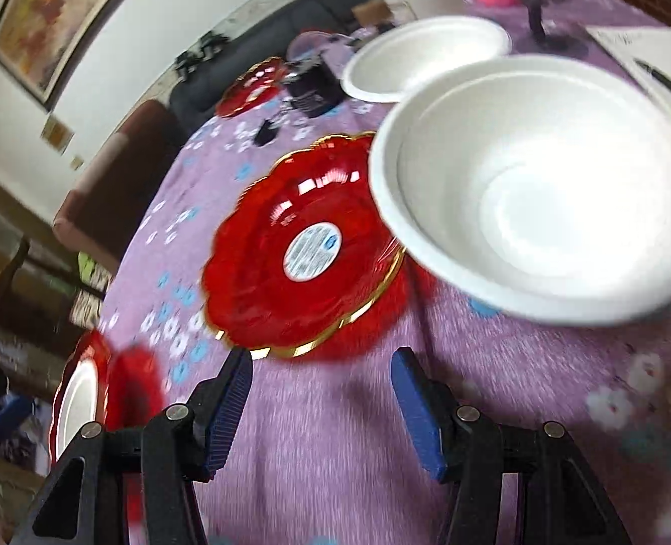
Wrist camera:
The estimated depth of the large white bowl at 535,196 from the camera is 13.4 cm.
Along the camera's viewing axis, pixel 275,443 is 14.3 cm out.
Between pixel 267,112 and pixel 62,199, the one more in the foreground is pixel 267,112.
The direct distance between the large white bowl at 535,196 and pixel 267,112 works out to 38.0 cm.
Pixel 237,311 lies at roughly 19.0 cm from the camera.
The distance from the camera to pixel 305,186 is 22.4 cm.
